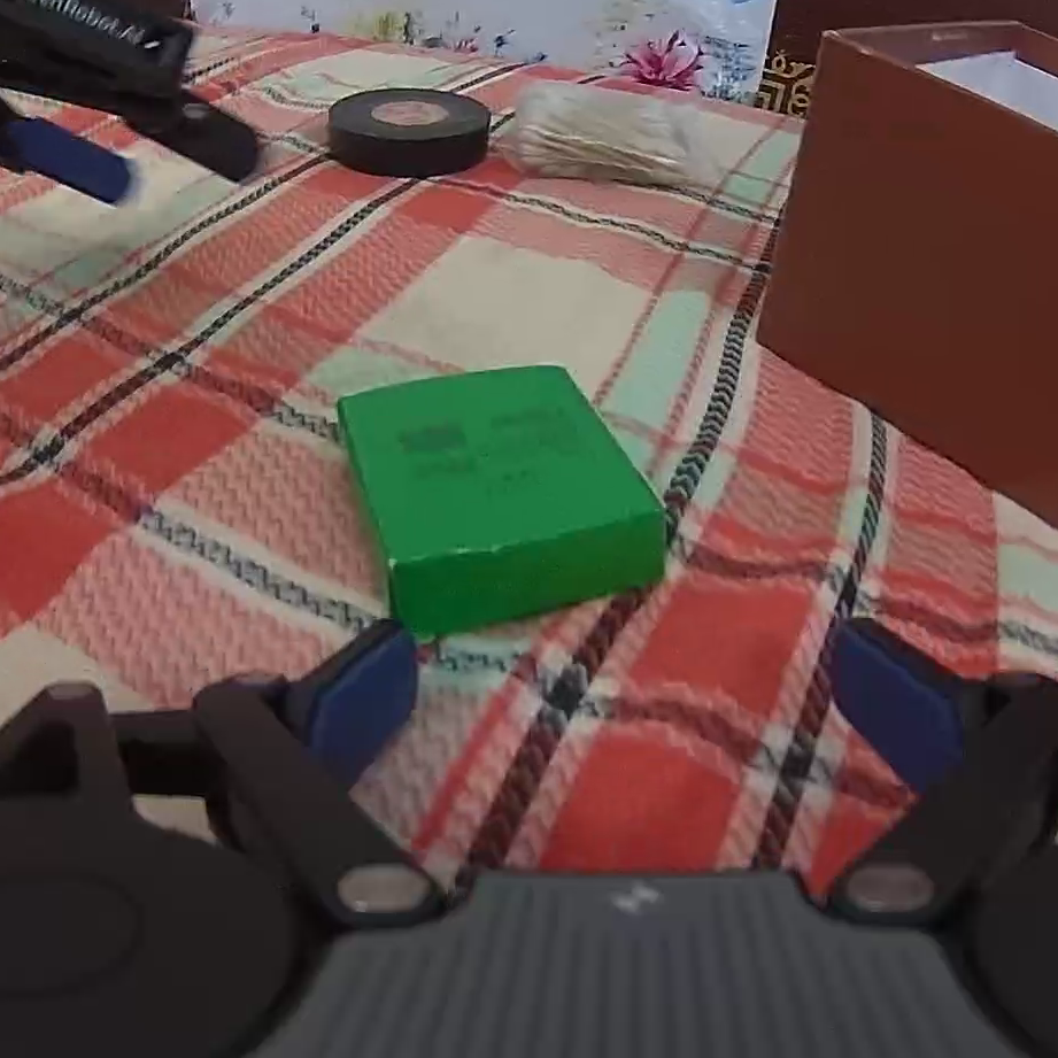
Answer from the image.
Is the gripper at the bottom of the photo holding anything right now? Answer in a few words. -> No, it's empty.
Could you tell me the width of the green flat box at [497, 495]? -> roughly 0.057 m
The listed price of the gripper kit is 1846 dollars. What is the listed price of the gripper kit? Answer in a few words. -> 1846 dollars
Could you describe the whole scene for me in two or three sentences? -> An open gripper faces a small box lying on a plaid cloth. Behind it are a round roll of tape and a clear plastic packet of thin sticks, with a taller open box to the right. Part of another robot gripper reaches in at the upper left, and a floral pattern is visible in the background.
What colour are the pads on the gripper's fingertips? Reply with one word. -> Blue
